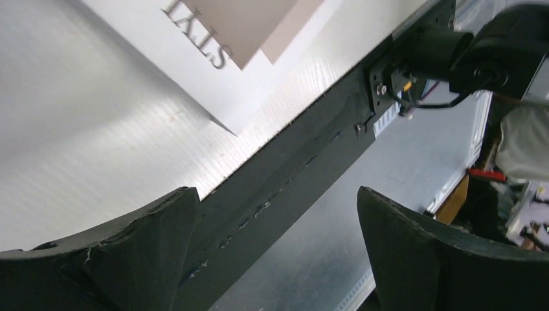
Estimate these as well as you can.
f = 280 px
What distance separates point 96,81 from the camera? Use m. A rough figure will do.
about 0.17 meters
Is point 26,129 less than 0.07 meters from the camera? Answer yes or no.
no
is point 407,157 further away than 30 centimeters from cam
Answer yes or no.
yes
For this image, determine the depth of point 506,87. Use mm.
about 284 millimeters
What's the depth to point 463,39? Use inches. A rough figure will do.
about 13 inches
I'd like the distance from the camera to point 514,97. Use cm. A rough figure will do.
about 28 centimeters
